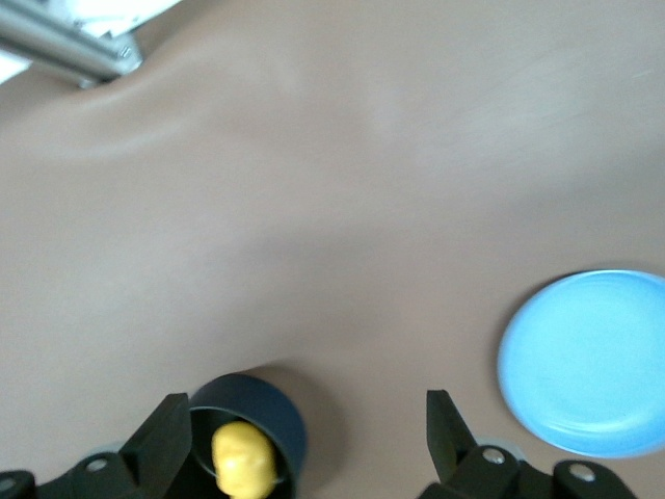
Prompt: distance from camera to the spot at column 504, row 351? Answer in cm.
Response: 41.3 centimetres

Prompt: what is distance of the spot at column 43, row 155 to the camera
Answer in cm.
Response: 47.0 centimetres

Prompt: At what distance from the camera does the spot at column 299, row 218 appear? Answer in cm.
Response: 44.0 centimetres

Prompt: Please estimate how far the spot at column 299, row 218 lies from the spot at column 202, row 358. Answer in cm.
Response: 21.0 centimetres

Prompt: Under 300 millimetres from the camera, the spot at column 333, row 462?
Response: no

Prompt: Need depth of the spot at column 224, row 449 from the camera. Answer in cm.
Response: 42.9 centimetres

